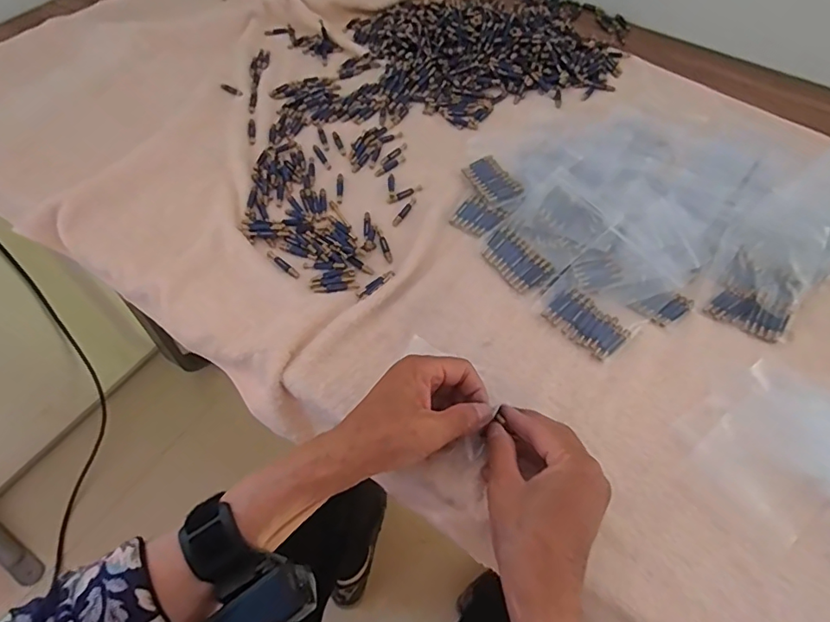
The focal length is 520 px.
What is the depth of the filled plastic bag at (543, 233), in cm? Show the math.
Opposite edges: (465, 168), (572, 266)
Physical size ≈ 13.5 cm
Size in pixels = √((572 − 465)² + (266 − 168)²) = 145 px
Depth = focal length × physical size ÷ size in pixels = 520 × 13.5 ÷ 145 = 48.4 cm
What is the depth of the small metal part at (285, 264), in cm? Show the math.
Opposite edges: (267, 251), (299, 278)
Physical size ≈ 3.8 cm
Size in pixels = √((299 − 267)² + (278 − 251)²) = 42 px
Depth = focal length × physical size ÷ size in pixels = 520 × 3.8 ÷ 42 = 47.0 cm
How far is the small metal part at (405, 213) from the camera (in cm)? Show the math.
Opposite edges: (415, 198), (393, 226)
Physical size ≈ 3.5 cm
Size in pixels = √((415 − 393)² + (226 − 198)²) = 36 px
Depth = focal length × physical size ÷ size in pixels = 520 × 3.5 ÷ 36 = 50.6 cm
